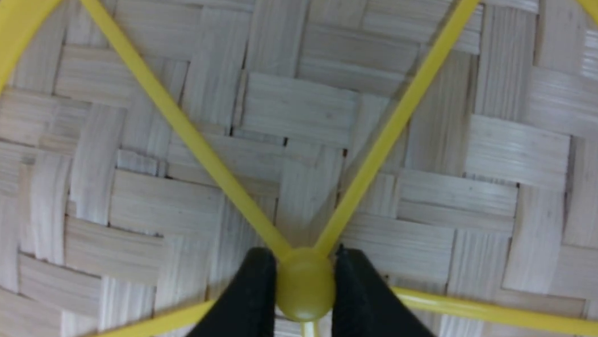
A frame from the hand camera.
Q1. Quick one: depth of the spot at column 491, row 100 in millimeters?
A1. It's roughly 117 mm from the lens.

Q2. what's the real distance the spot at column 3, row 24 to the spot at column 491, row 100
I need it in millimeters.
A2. Around 116 mm, point to point.

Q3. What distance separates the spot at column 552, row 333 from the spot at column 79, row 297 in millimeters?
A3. It's about 112 mm.

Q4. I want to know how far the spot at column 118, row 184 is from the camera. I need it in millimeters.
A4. Looks like 116 mm.

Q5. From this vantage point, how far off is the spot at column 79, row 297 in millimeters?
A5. It's 124 mm away.

